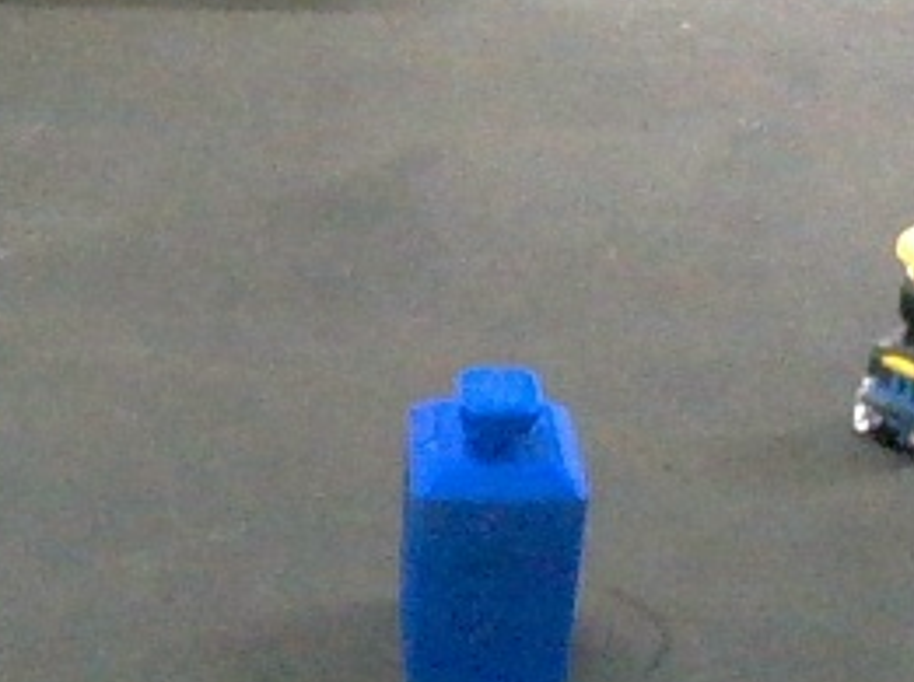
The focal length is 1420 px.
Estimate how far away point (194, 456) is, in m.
0.514
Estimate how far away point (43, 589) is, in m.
0.446
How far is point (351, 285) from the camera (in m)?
0.645
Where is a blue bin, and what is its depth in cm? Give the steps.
Position in the image: (499, 473)
Edges: (403, 530), (582, 538)
Size in the image = √((582 - 403)² + (538 - 530)²) = 179 px
Physical size ≈ 4.7 cm
Distance = focal length · physical size / size in the image = 1420 · 4.7 / 179 = 37.3 cm
